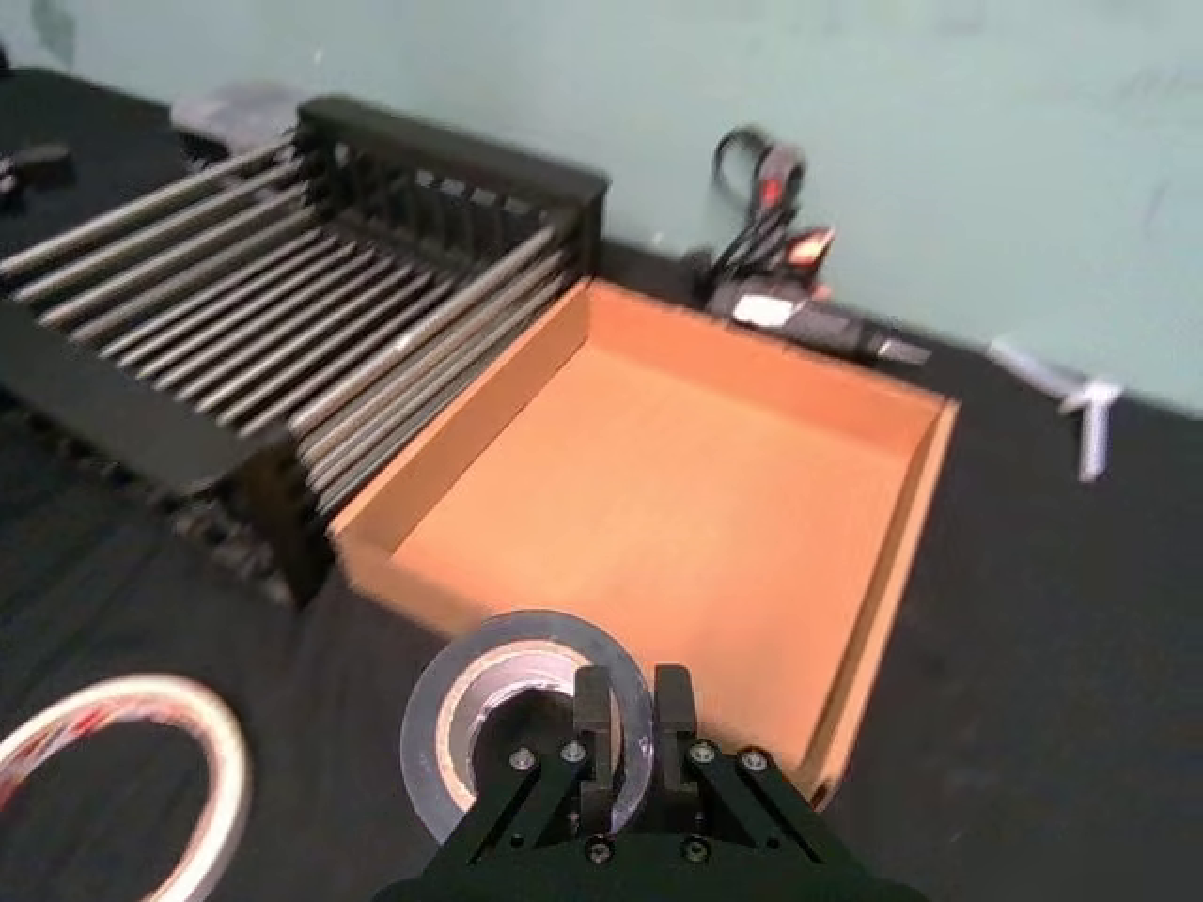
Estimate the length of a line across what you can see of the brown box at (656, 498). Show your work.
Physical size: about 20.1 cm
Edge pixels: (450, 406), (896, 607)
Size in the image = sqrt((896 - 450)^2 + (607 - 406)^2) = 489 px
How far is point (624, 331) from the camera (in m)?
0.412
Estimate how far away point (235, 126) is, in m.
0.525
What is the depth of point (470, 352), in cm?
35.0
